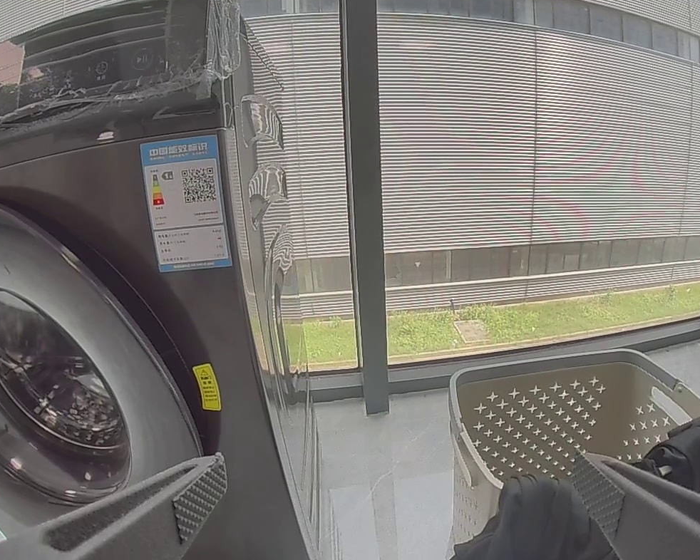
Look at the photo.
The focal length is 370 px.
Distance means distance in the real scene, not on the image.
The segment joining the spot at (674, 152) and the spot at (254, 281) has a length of 140.5 centimetres.
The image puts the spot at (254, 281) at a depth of 35.4 centimetres.
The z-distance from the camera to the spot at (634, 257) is 106.9 centimetres.
